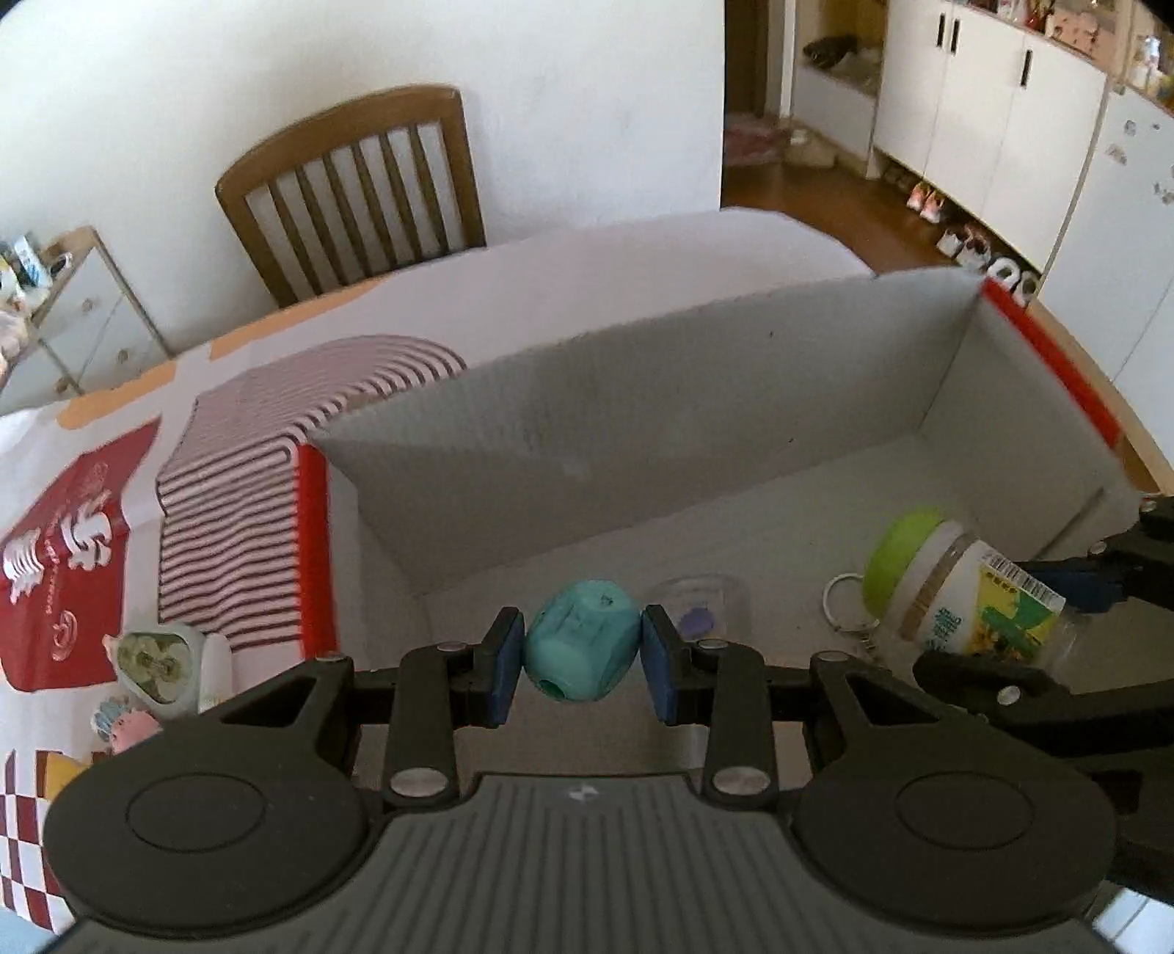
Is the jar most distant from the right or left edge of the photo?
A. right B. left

B

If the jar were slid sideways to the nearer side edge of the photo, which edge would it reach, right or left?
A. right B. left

A

